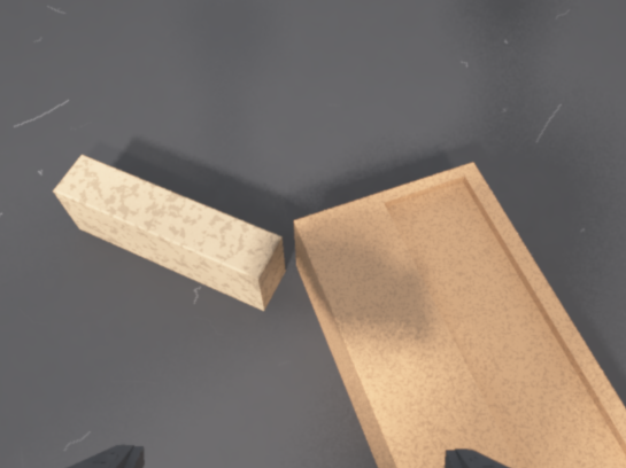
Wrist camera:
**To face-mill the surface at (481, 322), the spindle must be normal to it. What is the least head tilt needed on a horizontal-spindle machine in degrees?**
90

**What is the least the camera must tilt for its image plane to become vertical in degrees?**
61

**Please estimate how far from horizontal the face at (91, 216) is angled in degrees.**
90

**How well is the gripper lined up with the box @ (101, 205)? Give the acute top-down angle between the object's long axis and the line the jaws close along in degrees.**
25

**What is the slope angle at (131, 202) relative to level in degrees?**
0

